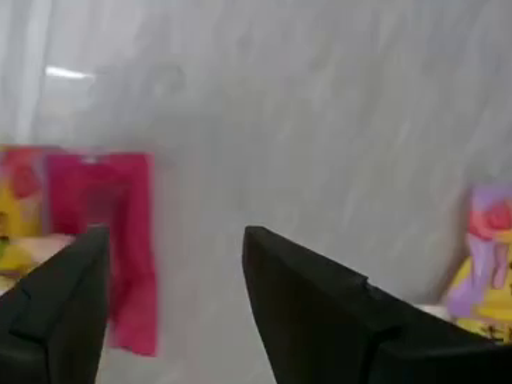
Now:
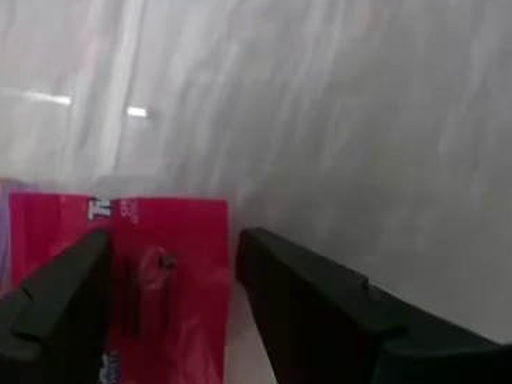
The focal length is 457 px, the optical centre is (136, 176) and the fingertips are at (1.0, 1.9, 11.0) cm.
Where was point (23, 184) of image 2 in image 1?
[53, 146]
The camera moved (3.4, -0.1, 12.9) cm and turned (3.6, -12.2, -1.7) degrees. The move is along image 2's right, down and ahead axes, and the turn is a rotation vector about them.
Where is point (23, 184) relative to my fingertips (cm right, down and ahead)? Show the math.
Same point in image 1: (53, 146)
Lens distortion: small
Without the rotation = (53, 146) rotated by (-3.6, 12.2, 1.7) degrees = (152, 174)
Parallax in x = 152 − 23 = 129 px
Pixels from centre = 152 − 136 = 16 px
Depth = (focal length × move right − pixels from centre × move ahead) ÷ parallax = (457 × 3.4 − 16 × 12.9) ÷ 129 = (1553.8 − 206.4) ÷ 129 = 1347.4 ÷ 129 = 10.4 cm
Right of the camera = (x − centre x) × depth ÷ focal length = (23 − 136) × 10.4 ÷ 457 = -2.6 cm
Down from the camera = (y − centre y) × depth ÷ focal length = (184 − 176) × 10.4 ÷ 457 = 0.2 cm
Offset = (right, down, depth) − fingertips = (-2.6, 0.2, 10.4) − (1.0, 1.9, 11.0) = (-3.6, -1.7, -0.6) cm
Between the fingers? no
